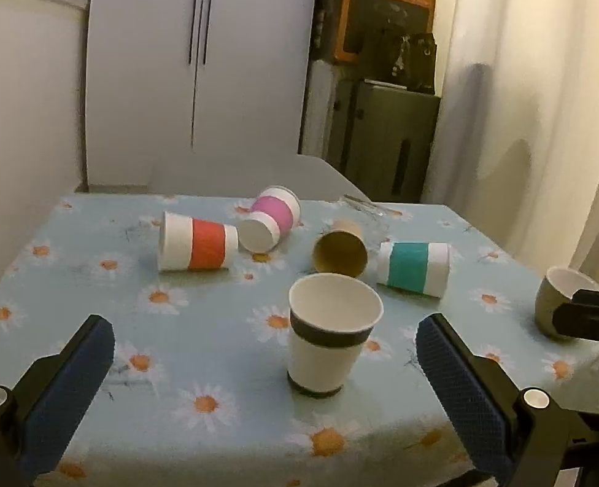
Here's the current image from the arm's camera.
Can you tell me which is farther away, the point at (485, 83) or the point at (50, 244)?

point at (485, 83)

Compute the depth of the daisy tablecloth seen at (143, 343) in camera coordinates. (Unit: cm) Leave out the unit.

33.0

the point at (372, 101) further than 200 cm from cam

no

